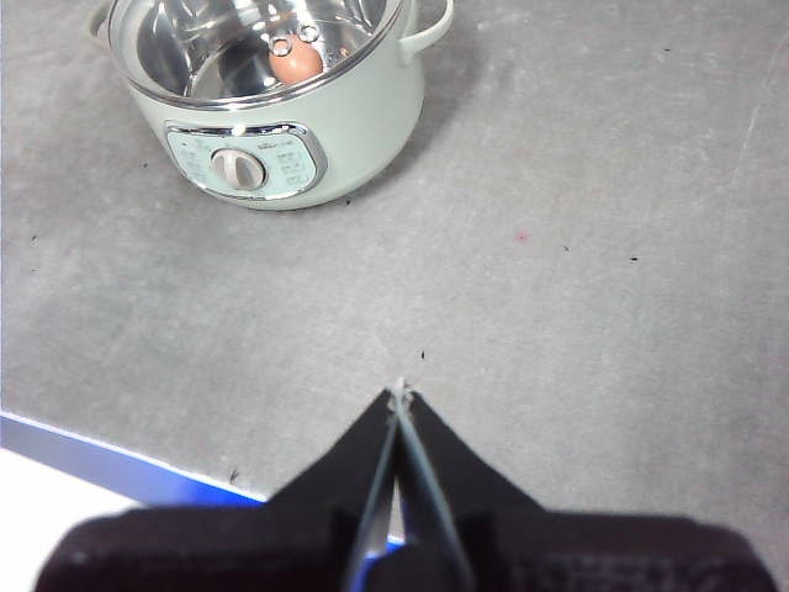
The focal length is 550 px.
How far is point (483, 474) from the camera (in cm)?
9.1
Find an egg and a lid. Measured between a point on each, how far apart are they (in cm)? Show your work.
Egg: at (300, 64), depth ≈ 48.4 cm
Lid: at (190, 52), depth ≈ 47.3 cm
Difference across the image ≈ 9.1 cm
Depth difference = 48.4 - 47.3 = 1.1 cm
Straight-line distance = √(difference across the image² + depth difference²) = √(9.1² + 1.1²) = 9.2 cm
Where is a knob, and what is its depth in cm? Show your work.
Position in the image: (237, 167)
Edge pixels: (219, 149), (257, 186)
Size in pixels = √((257 - 219)² + (186 - 149)²) = 53 px
True size ≈ 3.7 cm
Distance from the camera = focal length × true size / size in pixels = 550 × 3.7 / 53 = 38.4 cm
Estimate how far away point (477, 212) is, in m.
0.480
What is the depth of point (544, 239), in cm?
46.1
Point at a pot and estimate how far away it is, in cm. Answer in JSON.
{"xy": [280, 104], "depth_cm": 37.7}
